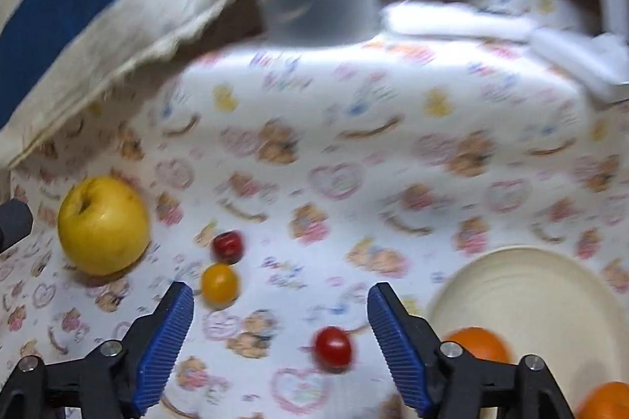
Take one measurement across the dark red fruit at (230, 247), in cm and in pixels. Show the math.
Real span ≈ 2.5 cm
Edges: (212, 247), (243, 247)
Span in the image = 243 - 212 = 31 px
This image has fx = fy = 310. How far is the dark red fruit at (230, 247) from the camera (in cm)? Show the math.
Depth = focal length * real span / span in the image = 310 * 2.5 / 31 = 25.0 cm
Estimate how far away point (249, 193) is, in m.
0.246
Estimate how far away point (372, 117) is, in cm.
17.5
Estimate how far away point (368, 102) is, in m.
0.169
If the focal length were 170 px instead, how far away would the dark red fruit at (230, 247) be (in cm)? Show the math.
Depth = focal length * real span / span in the image = 170 * 2.5 / 31 = 13.7 cm
